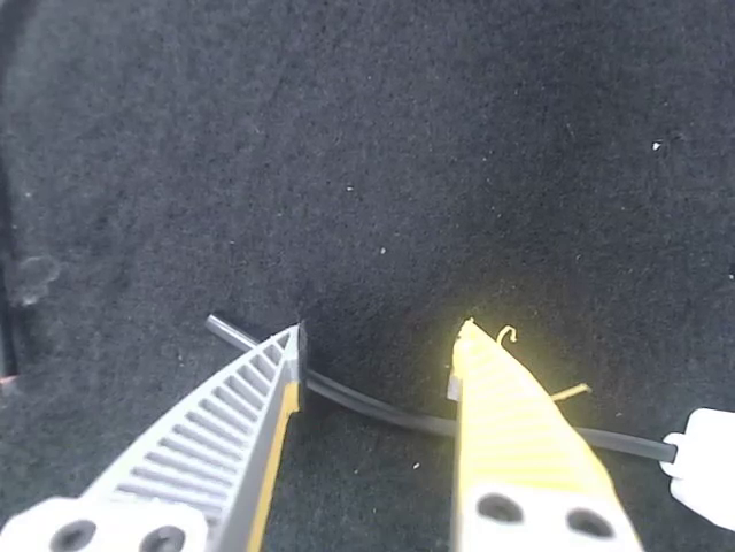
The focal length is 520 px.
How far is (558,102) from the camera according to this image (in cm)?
14.2

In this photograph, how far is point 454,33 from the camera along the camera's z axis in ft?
0.449

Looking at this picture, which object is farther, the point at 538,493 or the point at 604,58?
the point at 604,58

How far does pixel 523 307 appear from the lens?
5.58 inches

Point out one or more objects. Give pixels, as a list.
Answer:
- black cord [379,408]

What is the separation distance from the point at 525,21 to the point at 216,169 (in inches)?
3.57

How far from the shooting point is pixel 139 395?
4.98 inches

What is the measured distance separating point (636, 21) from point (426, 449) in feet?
0.431

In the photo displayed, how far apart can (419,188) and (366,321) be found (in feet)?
0.122

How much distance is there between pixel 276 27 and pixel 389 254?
6.3 cm

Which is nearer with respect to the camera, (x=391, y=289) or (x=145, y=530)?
(x=145, y=530)

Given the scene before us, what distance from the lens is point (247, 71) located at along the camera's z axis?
129 millimetres

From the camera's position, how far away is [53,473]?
0.124m

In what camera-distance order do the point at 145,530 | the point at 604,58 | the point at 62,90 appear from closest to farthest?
the point at 145,530 → the point at 62,90 → the point at 604,58

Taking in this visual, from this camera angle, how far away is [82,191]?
123 millimetres

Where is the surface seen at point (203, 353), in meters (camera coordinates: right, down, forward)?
(-0.037, 0.021, 0.129)

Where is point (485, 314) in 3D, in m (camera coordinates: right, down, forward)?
(0.035, 0.012, 0.140)

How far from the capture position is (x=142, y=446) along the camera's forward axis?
0.086m
